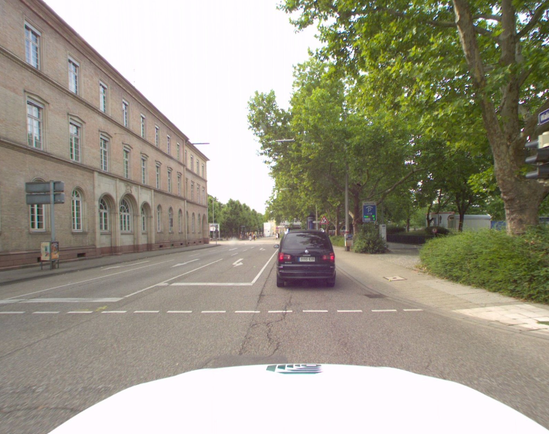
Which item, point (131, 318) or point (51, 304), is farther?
point (51, 304)

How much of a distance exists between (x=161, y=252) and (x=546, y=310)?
2898 cm

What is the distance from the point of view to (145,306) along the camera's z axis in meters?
7.60

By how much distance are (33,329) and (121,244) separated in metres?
22.7

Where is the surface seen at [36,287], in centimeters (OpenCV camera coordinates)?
(-774, 231, 1127)

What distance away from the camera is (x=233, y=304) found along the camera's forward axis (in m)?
7.71

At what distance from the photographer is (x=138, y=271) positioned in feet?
49.9

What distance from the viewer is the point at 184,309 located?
23.9 feet

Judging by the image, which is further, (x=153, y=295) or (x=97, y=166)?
(x=97, y=166)

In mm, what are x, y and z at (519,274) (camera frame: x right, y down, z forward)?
(5232, 1225, 6901)

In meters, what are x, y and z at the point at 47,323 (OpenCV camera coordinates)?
(-4.17, 1.96, 6.32)

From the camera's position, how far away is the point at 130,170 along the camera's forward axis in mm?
28690

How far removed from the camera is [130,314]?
6.90m

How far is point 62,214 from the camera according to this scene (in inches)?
787

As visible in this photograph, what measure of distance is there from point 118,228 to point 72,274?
10829mm

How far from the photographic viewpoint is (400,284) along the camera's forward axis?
9837 mm

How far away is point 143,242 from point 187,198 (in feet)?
47.7

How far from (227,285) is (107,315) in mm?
4216

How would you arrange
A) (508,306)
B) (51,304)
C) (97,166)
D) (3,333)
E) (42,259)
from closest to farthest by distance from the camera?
(3,333), (508,306), (51,304), (42,259), (97,166)

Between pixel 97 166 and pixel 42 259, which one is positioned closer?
pixel 42 259

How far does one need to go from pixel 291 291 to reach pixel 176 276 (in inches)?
207

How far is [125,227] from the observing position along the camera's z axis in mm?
29366

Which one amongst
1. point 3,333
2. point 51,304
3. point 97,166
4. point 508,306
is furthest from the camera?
point 97,166
